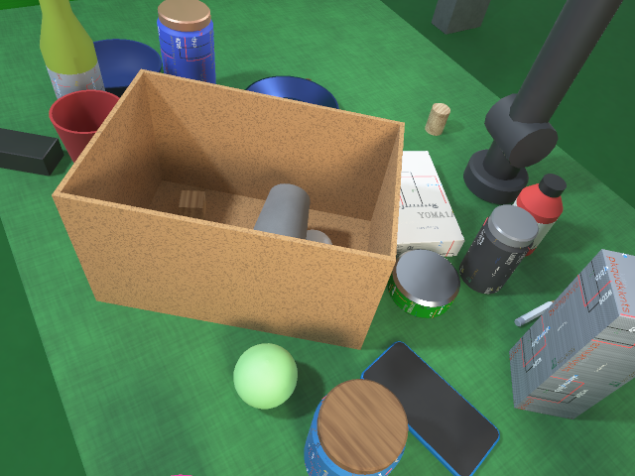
What's the distance to the spot at (360, 410) from the camera position? -> 16.4 inches
Give me the depth of the phone at (435, 410). -> 20.5 inches
How far away does the jar at (498, 249) sit from the point where this was shot? -> 22.1 inches
Find the distance between the can at (424, 284) and the camera. -> 23.1 inches
How much distance separates the camera from the spot at (141, 62)? -> 32.5 inches
